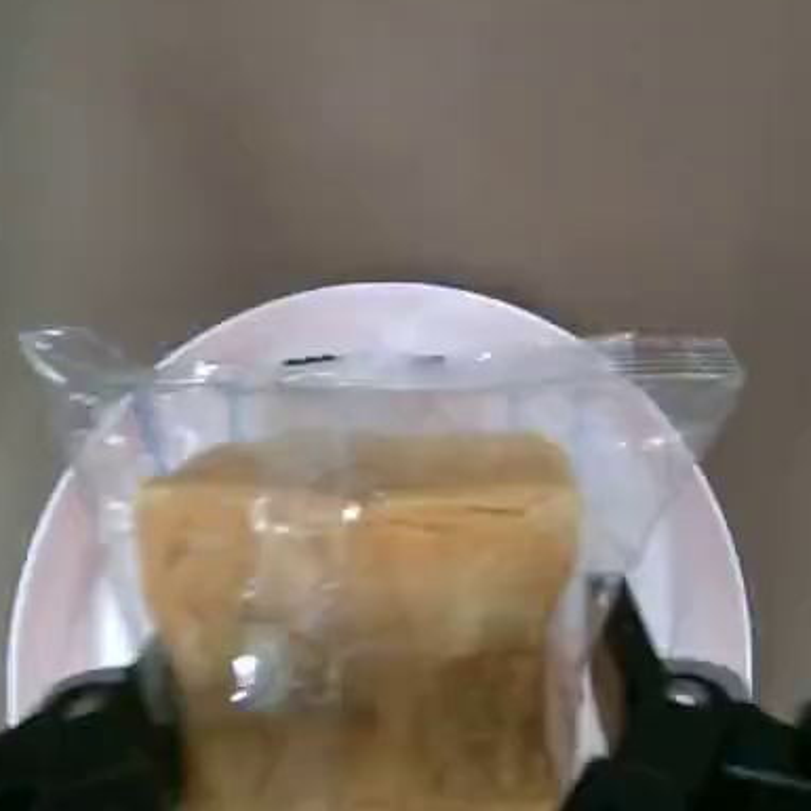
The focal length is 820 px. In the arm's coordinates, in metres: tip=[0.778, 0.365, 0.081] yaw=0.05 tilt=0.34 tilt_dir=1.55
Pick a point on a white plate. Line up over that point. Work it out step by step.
White plate: pixel (700, 580)
Going straight down, the gripper lands at: (415, 596)
Error right in the image ≈ 0.071 m
Error up in the image ≈ -0.004 m
Image right, in the arm's axes = (cos(yaw), sin(yaw)) = (cos(0.05), sin(0.05)) = (0.999, 0.050)
Image up, in the arm's axes = (-sin(yaw), cos(yaw)) = (-0.050, 0.999)
Move = error right × image right + error up × image up = 0.071 × (0.999, 0.050) + (-0.004) × (-0.050, 0.999) = (0.071, 0.000) m
Goal = tip + move = (0.778, 0.365) + (0.071, 0.000) = (0.849, 0.365) m
Distance to move = √(0.071² + 0.000²) = 0.071 m
Lined up to begin with (within 0.02 m)? 0.071 ≥ 0.02, so no
